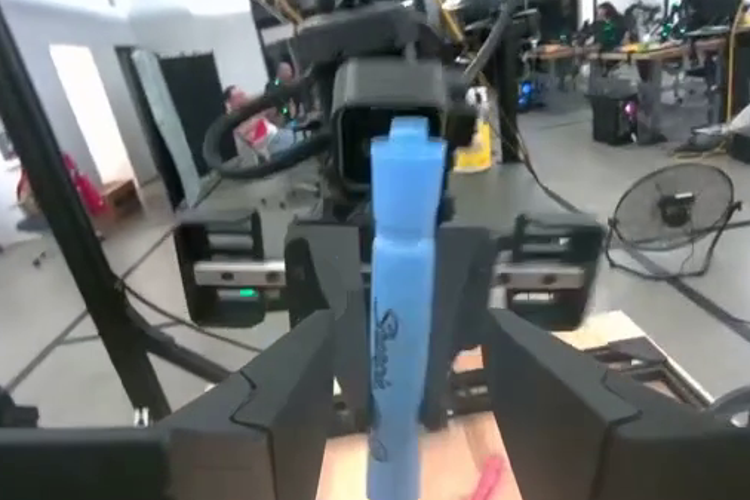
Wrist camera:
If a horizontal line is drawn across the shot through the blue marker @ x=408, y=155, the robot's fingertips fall below it.
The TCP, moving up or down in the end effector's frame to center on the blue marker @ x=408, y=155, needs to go 0.04 m up.
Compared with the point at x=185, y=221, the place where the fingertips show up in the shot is lower.
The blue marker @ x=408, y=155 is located 0.04 m from the end effector's fingertips.
